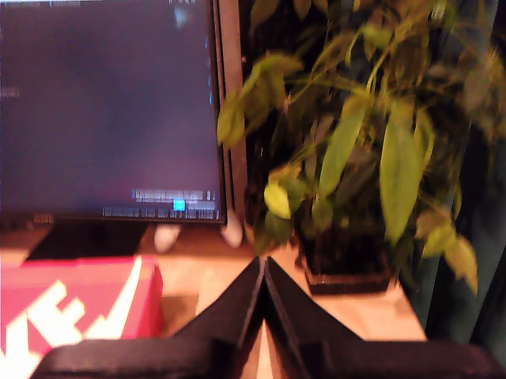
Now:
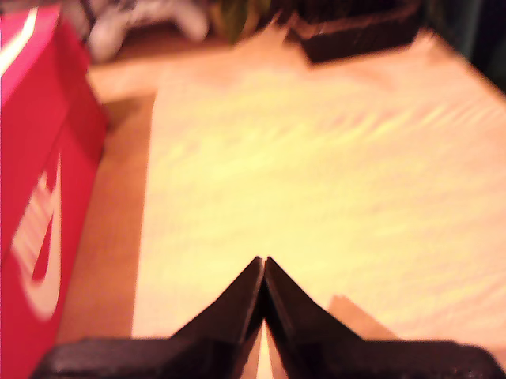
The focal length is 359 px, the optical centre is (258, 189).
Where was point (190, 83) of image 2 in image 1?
hidden
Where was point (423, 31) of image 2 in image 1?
[395, 280]
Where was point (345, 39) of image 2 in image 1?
[338, 287]
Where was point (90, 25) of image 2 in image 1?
[157, 223]
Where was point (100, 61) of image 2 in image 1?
[158, 250]
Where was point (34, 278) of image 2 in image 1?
out of view
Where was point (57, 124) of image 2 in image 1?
hidden
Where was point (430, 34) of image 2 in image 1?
[399, 284]
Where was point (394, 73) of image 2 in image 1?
[371, 319]
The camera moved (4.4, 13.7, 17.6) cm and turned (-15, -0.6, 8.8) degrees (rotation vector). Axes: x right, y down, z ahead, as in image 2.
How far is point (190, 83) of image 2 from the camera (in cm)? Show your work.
In image 1: hidden, so can't triangulate
Estimated depth ≈ 41.0 cm
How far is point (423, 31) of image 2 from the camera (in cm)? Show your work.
In image 1: (395, 280)
Lens distortion: small
With the camera's turn undone = (395, 280) rotated by (15, 0.6, -8.8) degrees = (401, 163)
Disparity in y = 163 - 31 = 132 px
Pixels from centre = 163 - 189 = -26 px
Depth = (focal length · move down - pixels from centre · move ahead) / disparity = (359 · 13.7 - (-26) · 17.6) / 132 = (4918.3 - (-457.6)) / 132 = 5375.9 / 132 = 40.7 cm
